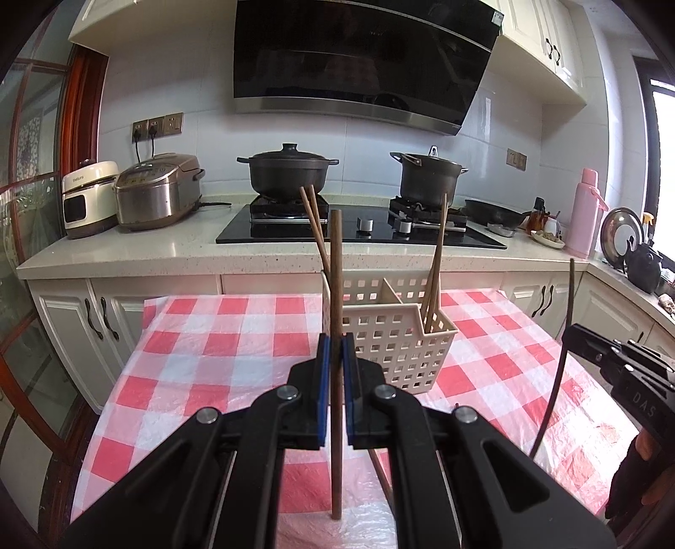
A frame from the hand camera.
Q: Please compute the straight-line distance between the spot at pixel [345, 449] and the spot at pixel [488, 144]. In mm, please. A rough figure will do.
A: 1422 mm
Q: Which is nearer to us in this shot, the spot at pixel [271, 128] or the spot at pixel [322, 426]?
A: the spot at pixel [322, 426]
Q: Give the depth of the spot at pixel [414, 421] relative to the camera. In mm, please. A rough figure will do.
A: 61 mm
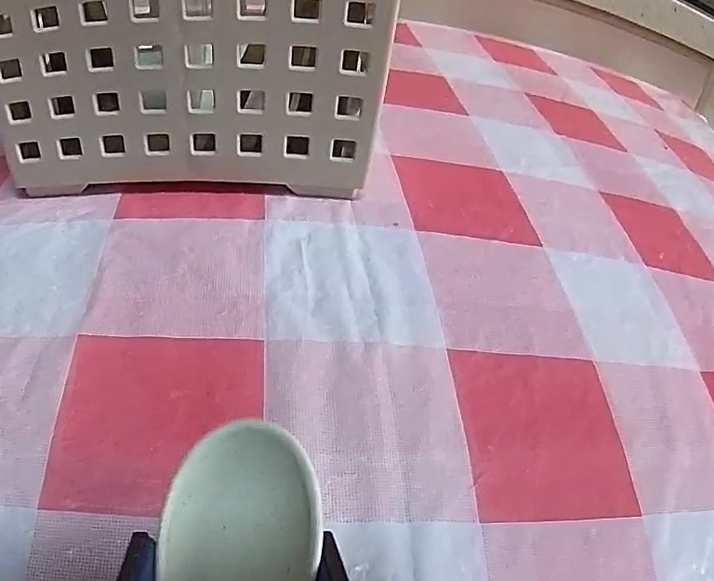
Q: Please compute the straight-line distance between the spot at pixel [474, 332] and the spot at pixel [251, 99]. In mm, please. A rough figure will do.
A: 111 mm
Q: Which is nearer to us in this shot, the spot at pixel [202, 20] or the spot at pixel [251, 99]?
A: the spot at pixel [202, 20]
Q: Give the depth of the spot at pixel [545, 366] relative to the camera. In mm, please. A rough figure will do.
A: 183 mm
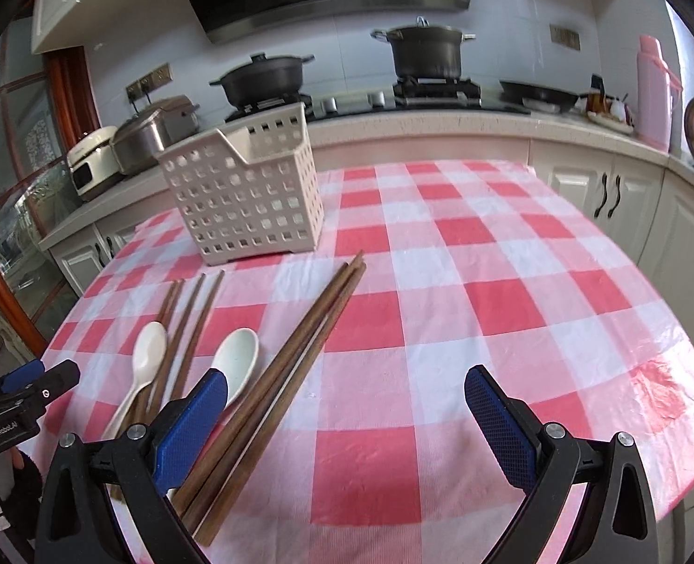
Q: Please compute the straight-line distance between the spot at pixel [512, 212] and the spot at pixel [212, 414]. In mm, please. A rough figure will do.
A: 369 mm
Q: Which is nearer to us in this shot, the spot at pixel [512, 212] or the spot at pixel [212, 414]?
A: the spot at pixel [212, 414]
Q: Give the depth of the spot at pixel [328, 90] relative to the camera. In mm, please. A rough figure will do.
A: 900 mm
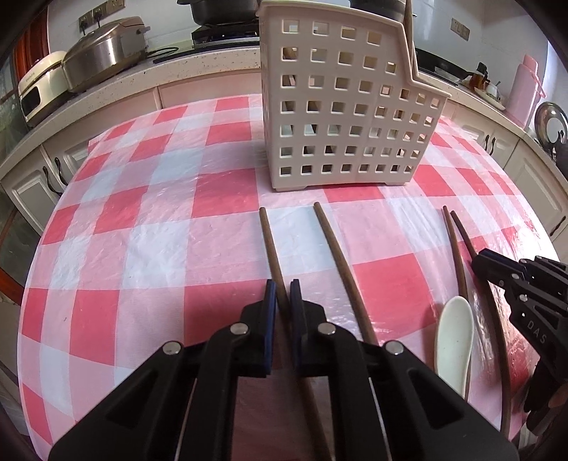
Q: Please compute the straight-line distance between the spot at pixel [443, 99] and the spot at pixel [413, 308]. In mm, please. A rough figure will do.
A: 165 mm
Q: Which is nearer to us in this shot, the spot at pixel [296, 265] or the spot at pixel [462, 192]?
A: the spot at pixel [296, 265]
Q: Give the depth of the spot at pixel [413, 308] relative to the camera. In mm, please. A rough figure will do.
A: 125 mm
